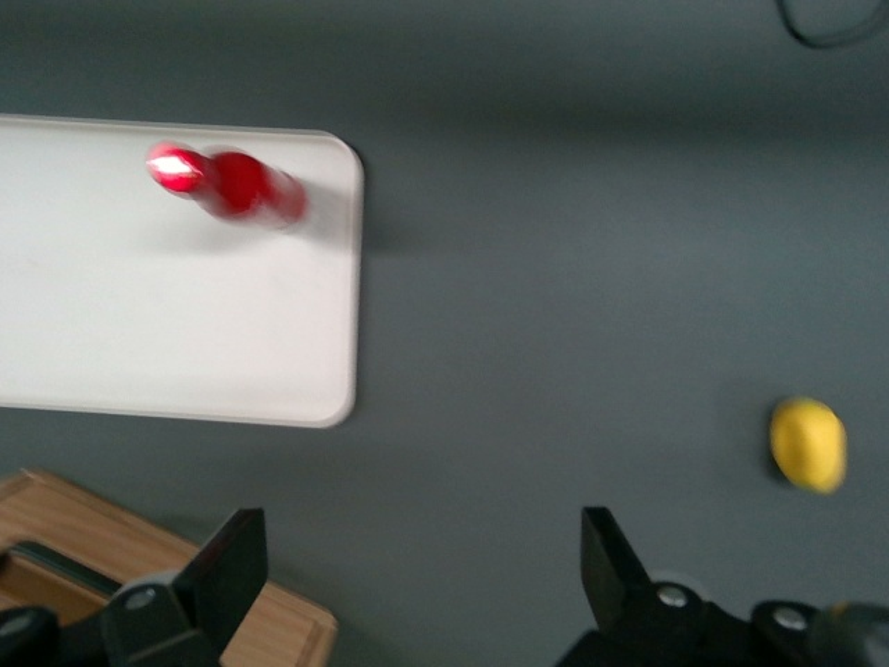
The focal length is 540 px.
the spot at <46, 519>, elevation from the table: 5.7 centimeters
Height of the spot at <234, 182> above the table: 13.2 centimeters
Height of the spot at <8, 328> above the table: 0.0 centimeters
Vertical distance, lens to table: 50.6 centimeters
